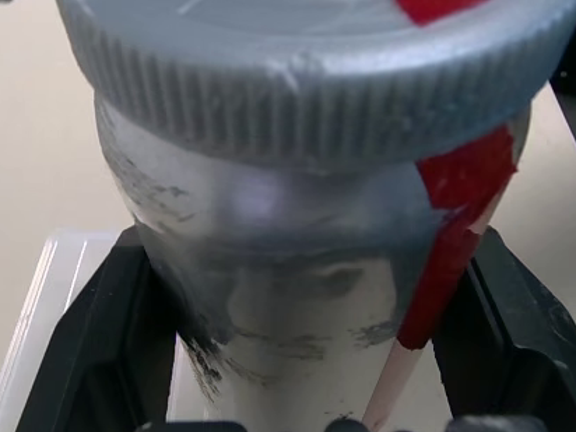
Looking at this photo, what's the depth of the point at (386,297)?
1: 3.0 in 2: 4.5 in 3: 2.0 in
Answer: 1: 3.0 in
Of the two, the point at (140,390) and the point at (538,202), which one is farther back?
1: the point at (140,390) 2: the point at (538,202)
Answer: 2: the point at (538,202)
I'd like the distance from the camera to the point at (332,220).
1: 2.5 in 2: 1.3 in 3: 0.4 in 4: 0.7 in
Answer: 1: 2.5 in
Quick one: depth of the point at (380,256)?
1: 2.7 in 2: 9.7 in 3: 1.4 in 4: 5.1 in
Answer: 1: 2.7 in
